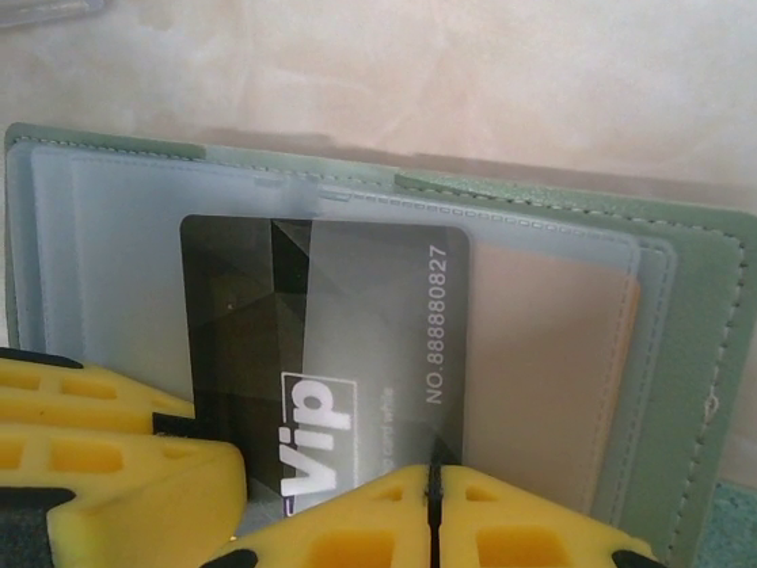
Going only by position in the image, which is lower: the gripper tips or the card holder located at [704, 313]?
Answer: The gripper tips.
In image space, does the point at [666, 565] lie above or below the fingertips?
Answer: Below.
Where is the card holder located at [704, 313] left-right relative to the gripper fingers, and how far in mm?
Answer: Right by 38 millimetres.
